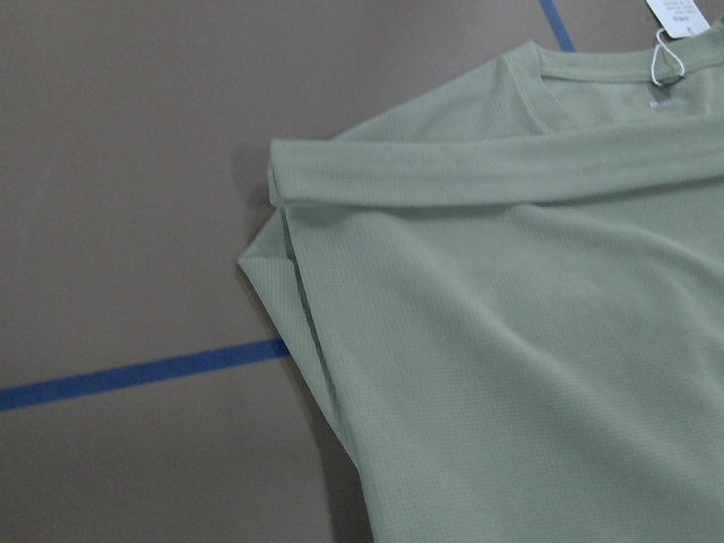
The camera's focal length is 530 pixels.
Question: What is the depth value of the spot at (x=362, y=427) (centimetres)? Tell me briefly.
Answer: Around 24.2 centimeters.

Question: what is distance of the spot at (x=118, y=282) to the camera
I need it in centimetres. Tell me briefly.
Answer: Depth: 26.1 centimeters.

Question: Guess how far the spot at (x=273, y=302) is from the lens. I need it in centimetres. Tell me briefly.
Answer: It's about 26.3 centimeters away.

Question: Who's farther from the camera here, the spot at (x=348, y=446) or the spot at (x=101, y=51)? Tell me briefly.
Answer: The spot at (x=101, y=51), it's more distant.

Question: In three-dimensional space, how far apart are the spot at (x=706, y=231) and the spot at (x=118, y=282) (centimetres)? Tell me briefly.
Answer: roughly 33.1 centimeters

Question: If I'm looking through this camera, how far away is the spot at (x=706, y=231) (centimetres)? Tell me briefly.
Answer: That's 31.3 centimeters.

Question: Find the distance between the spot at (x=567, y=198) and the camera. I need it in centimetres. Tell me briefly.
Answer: 30.8 centimeters.

